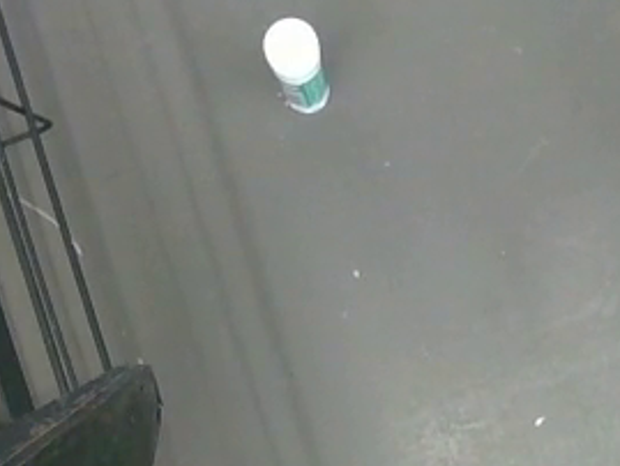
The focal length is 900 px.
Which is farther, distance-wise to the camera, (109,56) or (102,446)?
(109,56)

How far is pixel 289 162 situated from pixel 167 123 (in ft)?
0.19

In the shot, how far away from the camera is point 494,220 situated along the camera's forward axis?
1.336 ft

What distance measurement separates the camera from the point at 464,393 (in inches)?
15.88

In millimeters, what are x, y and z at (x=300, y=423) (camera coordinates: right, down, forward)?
(-4, 87, 409)

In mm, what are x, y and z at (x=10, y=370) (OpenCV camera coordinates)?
(-87, 41, 273)

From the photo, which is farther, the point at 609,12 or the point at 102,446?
the point at 609,12

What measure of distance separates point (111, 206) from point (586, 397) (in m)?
0.23

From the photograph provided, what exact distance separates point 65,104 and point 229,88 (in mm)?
75

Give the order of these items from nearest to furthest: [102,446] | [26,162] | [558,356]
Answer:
1. [102,446]
2. [558,356]
3. [26,162]

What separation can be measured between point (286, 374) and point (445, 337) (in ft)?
0.24

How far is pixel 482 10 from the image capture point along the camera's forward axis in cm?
41.4

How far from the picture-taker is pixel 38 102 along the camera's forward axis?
1.405ft

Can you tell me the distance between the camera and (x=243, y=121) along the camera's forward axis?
0.42 meters

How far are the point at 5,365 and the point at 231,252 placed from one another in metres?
0.16

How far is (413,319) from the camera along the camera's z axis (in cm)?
40.7

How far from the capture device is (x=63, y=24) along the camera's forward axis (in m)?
0.43

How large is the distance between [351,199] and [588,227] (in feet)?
0.36

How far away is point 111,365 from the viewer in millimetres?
417

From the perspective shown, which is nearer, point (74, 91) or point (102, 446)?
point (102, 446)

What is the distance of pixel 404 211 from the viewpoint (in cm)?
41.1

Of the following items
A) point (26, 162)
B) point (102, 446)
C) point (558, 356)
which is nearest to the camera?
point (102, 446)

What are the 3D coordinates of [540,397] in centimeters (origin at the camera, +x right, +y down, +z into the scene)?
(10.5, 7.5, 40.0)
